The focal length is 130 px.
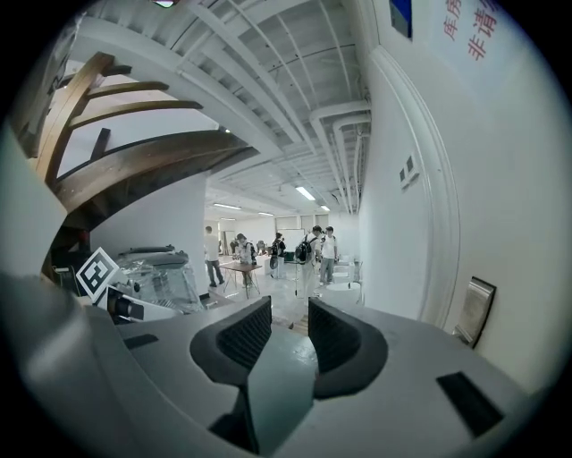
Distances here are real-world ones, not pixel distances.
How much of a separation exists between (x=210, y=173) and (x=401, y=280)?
2.972m

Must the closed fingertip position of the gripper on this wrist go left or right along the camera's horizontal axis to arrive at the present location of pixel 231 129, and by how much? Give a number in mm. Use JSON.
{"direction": "left", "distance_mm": 606}

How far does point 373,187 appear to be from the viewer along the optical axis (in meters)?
1.436

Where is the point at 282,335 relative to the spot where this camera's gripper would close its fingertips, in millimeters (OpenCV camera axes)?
(-71, 1228, 1316)

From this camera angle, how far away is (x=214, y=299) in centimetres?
225.8

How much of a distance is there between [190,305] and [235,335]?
3.872 ft

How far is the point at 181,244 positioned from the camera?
1863 millimetres

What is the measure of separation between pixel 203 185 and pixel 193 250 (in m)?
1.211

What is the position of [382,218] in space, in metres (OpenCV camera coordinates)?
(0.847, -0.116, 1.082)

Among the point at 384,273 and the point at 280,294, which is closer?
the point at 384,273

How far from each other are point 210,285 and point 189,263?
3166 millimetres

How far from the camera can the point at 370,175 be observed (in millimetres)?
1507

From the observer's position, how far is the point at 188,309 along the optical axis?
2.615 feet

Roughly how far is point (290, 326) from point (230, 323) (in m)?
2.035

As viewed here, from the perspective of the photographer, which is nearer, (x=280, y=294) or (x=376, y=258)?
(x=376, y=258)

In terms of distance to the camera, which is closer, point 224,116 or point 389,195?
point 389,195

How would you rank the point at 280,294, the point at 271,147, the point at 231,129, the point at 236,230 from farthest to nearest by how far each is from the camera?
the point at 236,230
the point at 280,294
the point at 271,147
the point at 231,129

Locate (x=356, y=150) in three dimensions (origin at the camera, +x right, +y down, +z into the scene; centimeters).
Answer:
(77.2, -93.0, 132.1)

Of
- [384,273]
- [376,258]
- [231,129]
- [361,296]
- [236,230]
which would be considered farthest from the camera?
[236,230]

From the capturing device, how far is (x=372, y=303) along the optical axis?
1.349 m

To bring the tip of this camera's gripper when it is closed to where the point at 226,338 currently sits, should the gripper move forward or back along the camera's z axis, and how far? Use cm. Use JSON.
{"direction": "back", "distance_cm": 5.3}

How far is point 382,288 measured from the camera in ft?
3.054

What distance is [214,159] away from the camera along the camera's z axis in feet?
5.533

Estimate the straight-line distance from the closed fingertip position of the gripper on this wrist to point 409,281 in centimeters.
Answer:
64.1

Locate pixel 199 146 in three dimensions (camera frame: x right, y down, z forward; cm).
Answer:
(-75.5, -72.0, 90.1)

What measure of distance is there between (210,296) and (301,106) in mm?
3363

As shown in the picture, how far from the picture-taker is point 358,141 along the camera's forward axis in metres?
1.146
